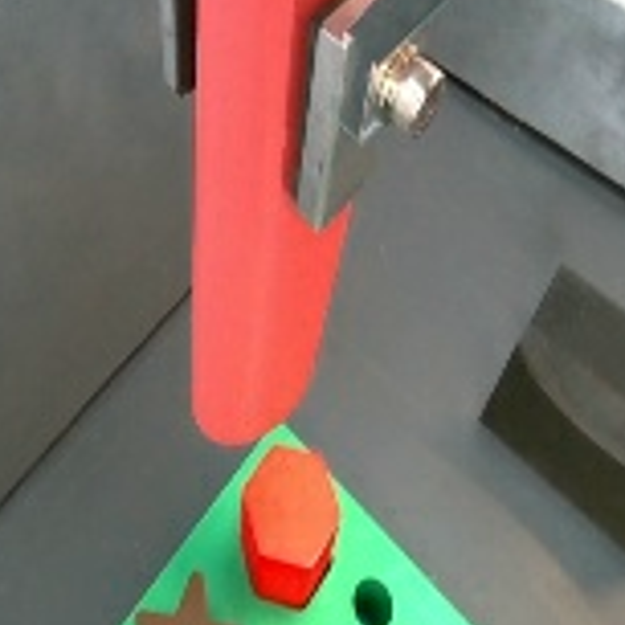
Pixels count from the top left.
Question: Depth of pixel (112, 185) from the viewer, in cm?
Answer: Approx. 44.5 centimetres.

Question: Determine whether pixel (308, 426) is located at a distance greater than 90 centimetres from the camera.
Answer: No.

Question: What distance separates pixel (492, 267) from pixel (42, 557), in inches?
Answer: Approx. 14.9 inches.

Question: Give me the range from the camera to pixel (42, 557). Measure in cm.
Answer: Approx. 40.2 centimetres.

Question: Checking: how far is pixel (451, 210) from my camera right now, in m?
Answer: Approx. 0.567 metres.

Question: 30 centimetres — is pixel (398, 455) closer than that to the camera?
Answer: No.

